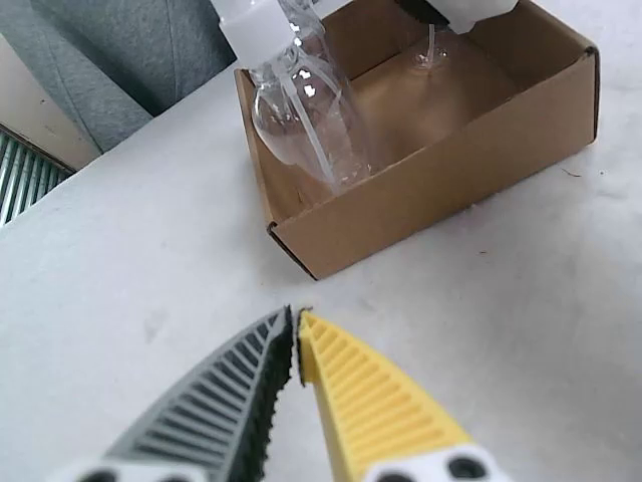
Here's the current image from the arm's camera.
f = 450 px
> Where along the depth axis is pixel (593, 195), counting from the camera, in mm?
207 mm
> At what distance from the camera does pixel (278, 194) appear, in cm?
24.6 cm
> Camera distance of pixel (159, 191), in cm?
38.8 cm
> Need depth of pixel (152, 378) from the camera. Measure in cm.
26.1 cm
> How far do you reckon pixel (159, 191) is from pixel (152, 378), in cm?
18.0 cm
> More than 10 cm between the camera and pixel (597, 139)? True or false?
true
